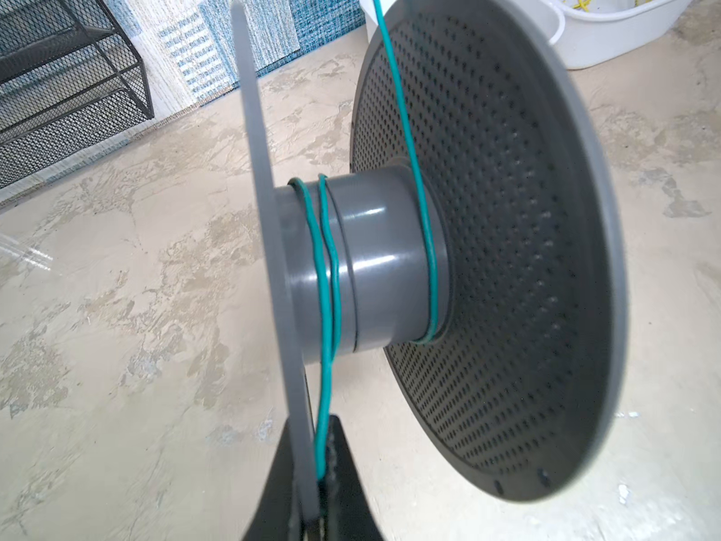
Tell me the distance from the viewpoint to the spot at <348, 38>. I'd say 48.3cm.
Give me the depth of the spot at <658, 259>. Approximately 30.4cm.
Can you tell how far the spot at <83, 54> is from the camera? I'd estimate 35.6cm.
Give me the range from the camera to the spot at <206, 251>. Maybe 34.8cm.
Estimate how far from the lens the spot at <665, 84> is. I'd say 37.9cm.
